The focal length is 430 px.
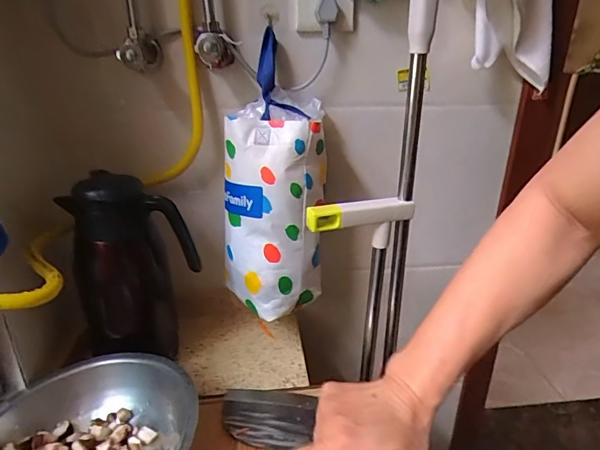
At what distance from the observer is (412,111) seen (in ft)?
1.658

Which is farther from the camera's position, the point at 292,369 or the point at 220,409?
the point at 292,369

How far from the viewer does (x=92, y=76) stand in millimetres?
586

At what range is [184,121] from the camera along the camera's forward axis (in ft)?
2.260

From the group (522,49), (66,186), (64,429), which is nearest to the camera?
(64,429)

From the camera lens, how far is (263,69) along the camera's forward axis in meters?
0.594

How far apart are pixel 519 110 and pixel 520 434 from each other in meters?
1.188

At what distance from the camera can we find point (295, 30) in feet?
1.995

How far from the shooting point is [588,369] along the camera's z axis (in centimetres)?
168.4

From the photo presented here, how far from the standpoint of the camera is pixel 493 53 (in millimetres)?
618

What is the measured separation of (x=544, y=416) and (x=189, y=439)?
143.9 centimetres

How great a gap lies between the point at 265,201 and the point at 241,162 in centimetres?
6.1

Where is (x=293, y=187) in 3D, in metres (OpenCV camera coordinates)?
(-0.009, -0.050, 0.578)

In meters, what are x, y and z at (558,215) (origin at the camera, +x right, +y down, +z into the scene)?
(0.212, -0.008, 0.355)

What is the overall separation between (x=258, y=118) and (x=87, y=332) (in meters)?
0.382

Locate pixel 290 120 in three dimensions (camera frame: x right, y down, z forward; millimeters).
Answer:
(-12, -139, 573)

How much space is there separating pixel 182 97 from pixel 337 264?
39.1 cm

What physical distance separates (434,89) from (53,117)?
56.8 centimetres

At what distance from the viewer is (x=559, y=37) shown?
64.2 cm

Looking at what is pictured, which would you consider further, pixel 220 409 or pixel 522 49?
pixel 522 49

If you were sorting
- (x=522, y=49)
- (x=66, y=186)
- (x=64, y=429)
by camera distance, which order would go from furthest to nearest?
(x=66, y=186)
(x=522, y=49)
(x=64, y=429)

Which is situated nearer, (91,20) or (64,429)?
(64,429)

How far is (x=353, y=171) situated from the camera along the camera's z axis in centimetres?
72.6
